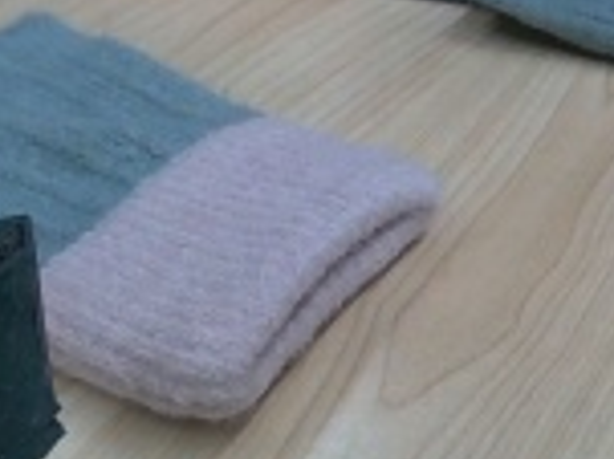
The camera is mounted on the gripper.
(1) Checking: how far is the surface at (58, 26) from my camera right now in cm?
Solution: 27.0
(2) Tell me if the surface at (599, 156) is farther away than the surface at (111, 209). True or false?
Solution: True
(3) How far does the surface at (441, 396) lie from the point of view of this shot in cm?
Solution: 16.3
